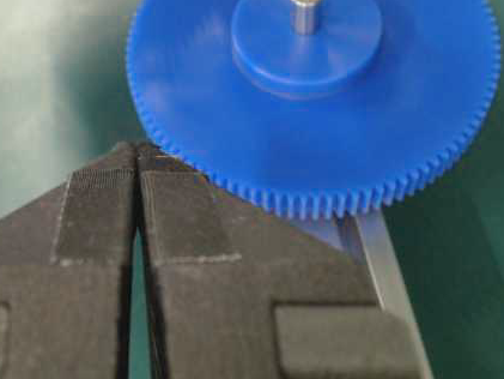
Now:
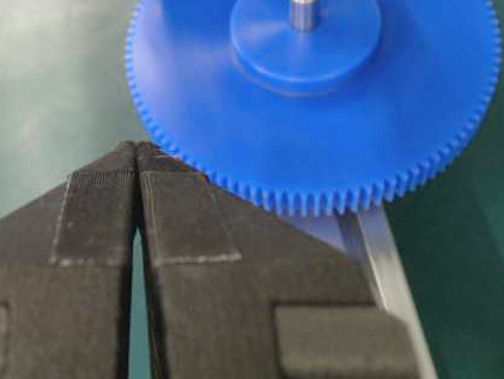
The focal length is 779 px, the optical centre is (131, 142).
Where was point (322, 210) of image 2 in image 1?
[321, 213]
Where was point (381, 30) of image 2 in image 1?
[381, 34]
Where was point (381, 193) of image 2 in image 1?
[380, 197]
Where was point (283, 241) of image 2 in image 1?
on the gripper
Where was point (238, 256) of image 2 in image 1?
on the gripper
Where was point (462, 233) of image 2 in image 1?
[460, 237]
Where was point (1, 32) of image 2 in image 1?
[1, 33]
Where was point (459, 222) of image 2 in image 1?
[457, 226]
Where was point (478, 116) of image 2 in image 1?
[477, 122]
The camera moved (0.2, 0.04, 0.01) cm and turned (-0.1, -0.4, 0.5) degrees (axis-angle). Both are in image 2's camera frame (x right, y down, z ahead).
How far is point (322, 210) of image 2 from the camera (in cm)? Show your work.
Same point in image 1: (321, 213)
Lens distortion: small
Without the rotation = (321, 213) rotated by (0.1, 0.4, -0.5) degrees = (327, 210)
Parallax in x = 327 - 322 = 5 px, too small to triangulate
Depth by eye ≈ 29.7 cm
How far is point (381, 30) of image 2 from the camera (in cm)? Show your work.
Same point in image 1: (381, 34)
Lens distortion: small
Without the rotation = (381, 34) rotated by (0.1, 0.4, -0.5) degrees = (386, 30)
Parallax in x = 386 - 381 = 5 px, too small to triangulate
Depth by eye ≈ 32.2 cm
